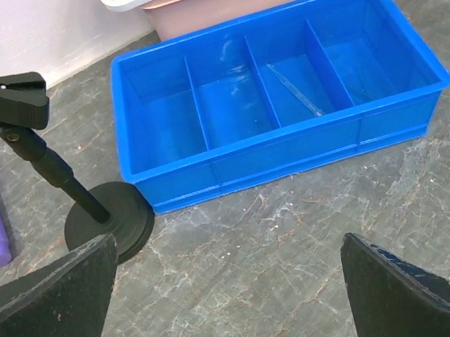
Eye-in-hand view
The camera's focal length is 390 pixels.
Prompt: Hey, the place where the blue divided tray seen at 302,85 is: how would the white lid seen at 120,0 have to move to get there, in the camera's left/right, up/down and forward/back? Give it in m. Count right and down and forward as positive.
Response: [0.224, 0.080, 0.070]

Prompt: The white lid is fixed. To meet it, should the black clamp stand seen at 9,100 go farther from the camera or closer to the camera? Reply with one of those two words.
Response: farther

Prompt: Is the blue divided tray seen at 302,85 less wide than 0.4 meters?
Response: Yes

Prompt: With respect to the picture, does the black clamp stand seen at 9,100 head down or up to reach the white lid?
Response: up

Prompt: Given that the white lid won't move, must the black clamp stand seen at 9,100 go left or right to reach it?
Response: right

